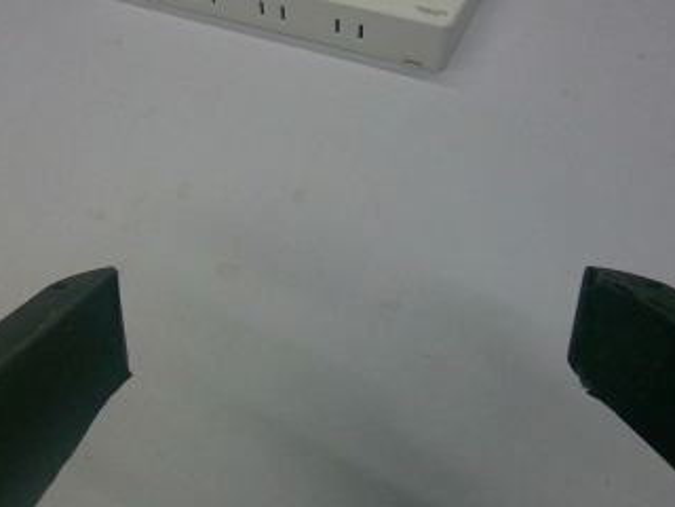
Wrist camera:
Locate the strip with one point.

(321,24)

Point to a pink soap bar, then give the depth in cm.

no pink soap bar visible

